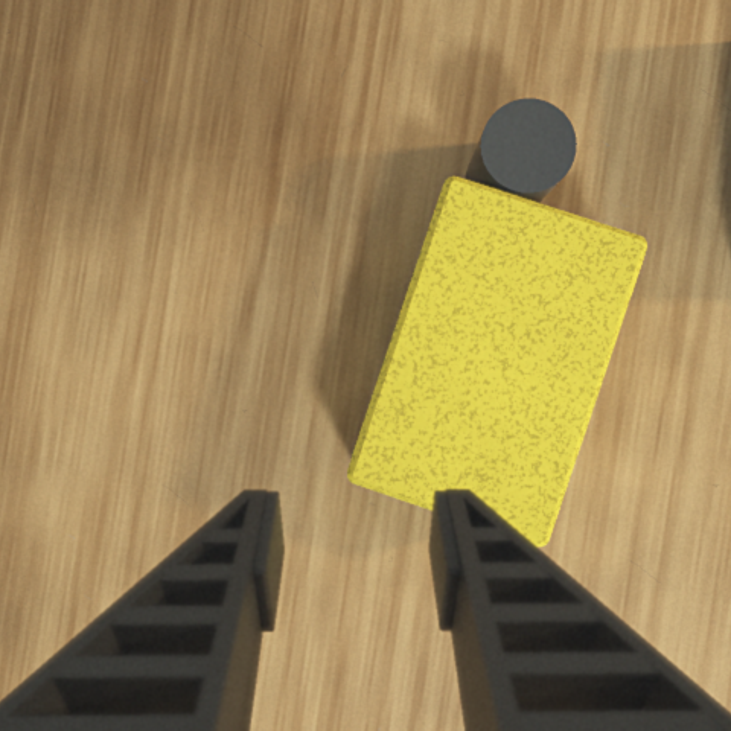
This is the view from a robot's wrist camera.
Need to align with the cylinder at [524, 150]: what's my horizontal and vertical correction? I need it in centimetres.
right by 5.0 cm, up by 4.1 cm
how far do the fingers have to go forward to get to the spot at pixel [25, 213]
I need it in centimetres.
about 13.1 cm
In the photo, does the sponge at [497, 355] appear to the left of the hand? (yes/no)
no
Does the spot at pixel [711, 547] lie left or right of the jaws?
right
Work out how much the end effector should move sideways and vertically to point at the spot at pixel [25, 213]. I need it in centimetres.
left by 11.8 cm, up by 1.4 cm
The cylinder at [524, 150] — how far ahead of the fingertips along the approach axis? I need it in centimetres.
about 10.5 cm
